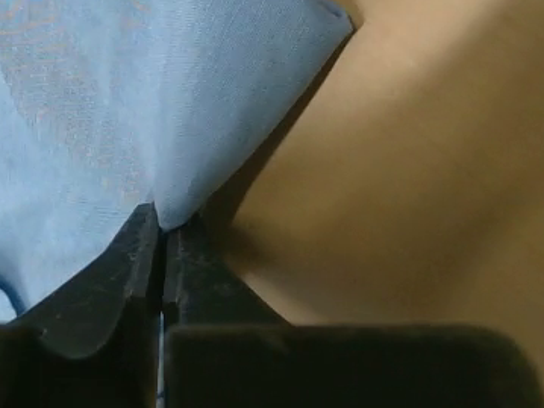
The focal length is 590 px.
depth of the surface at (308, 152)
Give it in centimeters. It's 12.2 cm away.
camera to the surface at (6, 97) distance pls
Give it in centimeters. The camera is 13.7 cm from the surface at (6, 97).
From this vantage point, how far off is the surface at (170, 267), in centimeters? I'd say 10.2 cm.
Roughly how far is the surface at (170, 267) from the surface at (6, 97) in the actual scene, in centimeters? Just about 6.9 cm.
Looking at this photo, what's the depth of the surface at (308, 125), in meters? The surface at (308, 125) sits about 0.120 m away.
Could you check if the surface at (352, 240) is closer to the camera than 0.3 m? Yes
